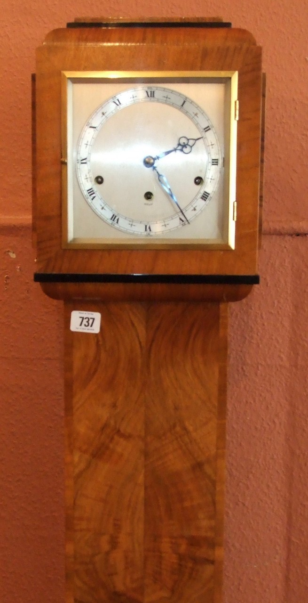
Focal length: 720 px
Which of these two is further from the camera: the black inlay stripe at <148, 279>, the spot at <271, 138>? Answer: The spot at <271, 138> is further away.
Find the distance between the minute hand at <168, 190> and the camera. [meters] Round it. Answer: That's 0.94 m.
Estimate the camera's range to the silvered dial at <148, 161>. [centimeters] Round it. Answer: The silvered dial at <148, 161> sits about 94 cm away.
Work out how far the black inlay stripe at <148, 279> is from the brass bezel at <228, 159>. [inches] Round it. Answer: The distance is about 7 in.
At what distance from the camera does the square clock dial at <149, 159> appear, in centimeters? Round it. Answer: Roughly 94 cm from the viewpoint.
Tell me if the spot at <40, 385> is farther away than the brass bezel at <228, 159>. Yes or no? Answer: yes
